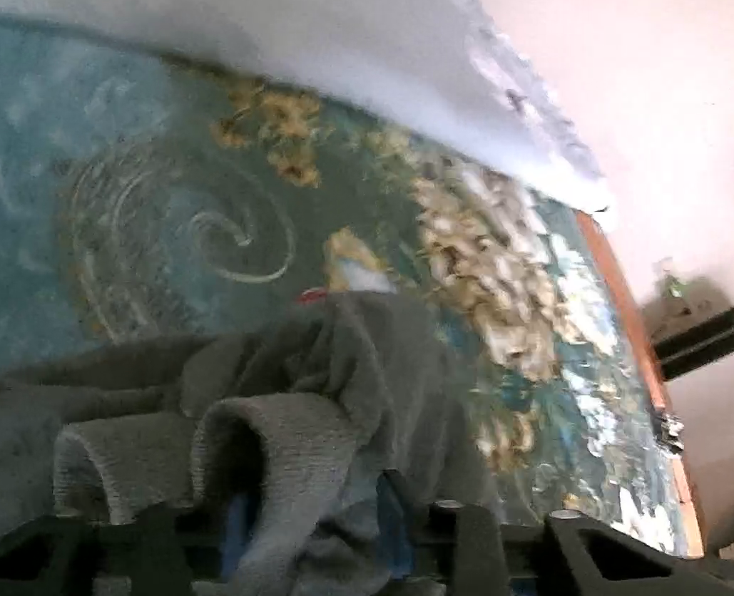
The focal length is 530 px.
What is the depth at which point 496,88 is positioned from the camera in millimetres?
720

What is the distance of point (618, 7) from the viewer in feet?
5.924

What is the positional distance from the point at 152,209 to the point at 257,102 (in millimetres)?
152

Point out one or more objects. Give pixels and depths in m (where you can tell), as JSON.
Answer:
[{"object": "garment", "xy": [289, 436]}, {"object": "wall", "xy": [710, 90], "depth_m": 1.618}]

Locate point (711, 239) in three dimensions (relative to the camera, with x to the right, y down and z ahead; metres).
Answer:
(1.269, -0.247, 1.662)

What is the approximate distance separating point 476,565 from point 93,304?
0.197 metres

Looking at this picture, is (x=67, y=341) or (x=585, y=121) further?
(x=585, y=121)

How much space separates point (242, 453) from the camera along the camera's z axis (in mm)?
130

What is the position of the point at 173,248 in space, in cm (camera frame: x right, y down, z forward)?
(-9.7, -2.6, 25.7)

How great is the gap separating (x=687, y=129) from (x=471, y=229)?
5.558 ft

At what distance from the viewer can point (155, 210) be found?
259 mm

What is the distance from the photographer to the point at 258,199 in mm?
321

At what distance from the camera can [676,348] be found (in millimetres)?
1584

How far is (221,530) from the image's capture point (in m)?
0.090

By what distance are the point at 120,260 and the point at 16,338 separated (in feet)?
0.217

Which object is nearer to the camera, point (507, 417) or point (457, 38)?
point (507, 417)

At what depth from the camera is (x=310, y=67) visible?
39.8 cm

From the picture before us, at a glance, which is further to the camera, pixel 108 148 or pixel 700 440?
pixel 700 440
